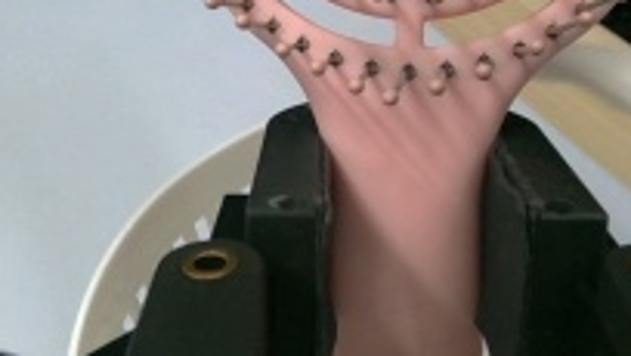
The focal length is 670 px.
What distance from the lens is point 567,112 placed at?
319 millimetres

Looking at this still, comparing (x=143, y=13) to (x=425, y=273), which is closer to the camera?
(x=425, y=273)

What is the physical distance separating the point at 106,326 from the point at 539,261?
11.3 cm

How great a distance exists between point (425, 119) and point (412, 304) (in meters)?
0.02

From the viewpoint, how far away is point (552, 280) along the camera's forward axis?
0.228 feet

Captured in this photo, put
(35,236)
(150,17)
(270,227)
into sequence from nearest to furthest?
(270,227) < (35,236) < (150,17)

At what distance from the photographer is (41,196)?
0.30 metres

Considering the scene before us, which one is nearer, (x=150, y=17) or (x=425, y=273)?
(x=425, y=273)

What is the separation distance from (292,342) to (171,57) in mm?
304

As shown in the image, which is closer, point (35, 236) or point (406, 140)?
point (406, 140)

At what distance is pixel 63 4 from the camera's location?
389 mm

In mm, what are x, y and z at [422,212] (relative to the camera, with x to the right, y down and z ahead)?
(12, 4, 76)

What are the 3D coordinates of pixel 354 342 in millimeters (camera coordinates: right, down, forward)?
(5, 19, 82)

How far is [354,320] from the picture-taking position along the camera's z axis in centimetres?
8.2

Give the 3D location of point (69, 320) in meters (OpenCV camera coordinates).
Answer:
(-0.093, 0.054, 0.264)

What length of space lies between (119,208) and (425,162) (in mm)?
242

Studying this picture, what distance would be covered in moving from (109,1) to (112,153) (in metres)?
0.12

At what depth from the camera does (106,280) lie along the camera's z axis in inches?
6.23

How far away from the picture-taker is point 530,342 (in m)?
0.07

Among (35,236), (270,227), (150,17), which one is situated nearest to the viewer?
(270,227)

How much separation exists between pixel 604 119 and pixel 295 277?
287mm

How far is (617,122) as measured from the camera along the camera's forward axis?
1.033ft

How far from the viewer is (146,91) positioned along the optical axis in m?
0.34
